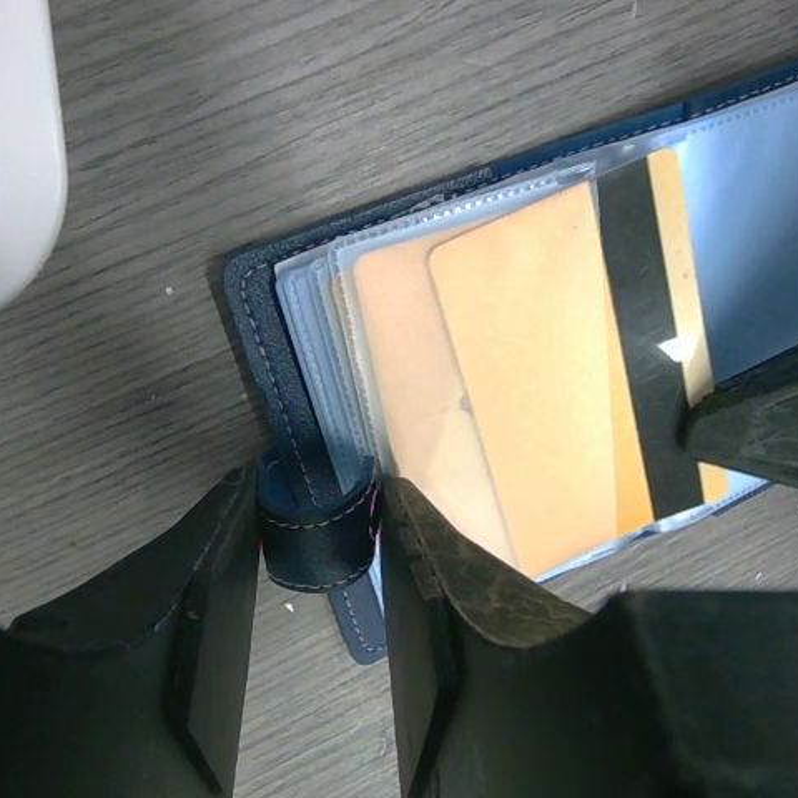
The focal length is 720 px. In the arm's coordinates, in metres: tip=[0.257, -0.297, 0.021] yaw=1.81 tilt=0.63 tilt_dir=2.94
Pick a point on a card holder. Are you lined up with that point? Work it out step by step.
Card holder: pixel (782, 107)
Where the gripper would land if lowered vertically: (314, 489)
Error right in the image ≈ 0.099 m
Error up in the image ≈ 0.077 m
Image right, in the arm's axes = (cos(yaw), sin(yaw)) = (cos(1.81), sin(1.81)) = (-0.237, 0.972)
Image up, in the arm's axes = (-sin(yaw), cos(yaw)) = (-0.972, -0.237)
Move = error right * image right + error up * image up = 0.099 * (-0.237, 0.972) + 0.077 * (-0.972, -0.237) = (-0.098, 0.078) m
Goal = tip + move = (0.257, -0.297) + (-0.098, 0.078) = (0.159, -0.219) m
Length of the move = sqrt((-0.098)^2 + 0.078^2) = 0.125 m
Lined up (within 0.02 m)? 0.125 >= 0.02, so no
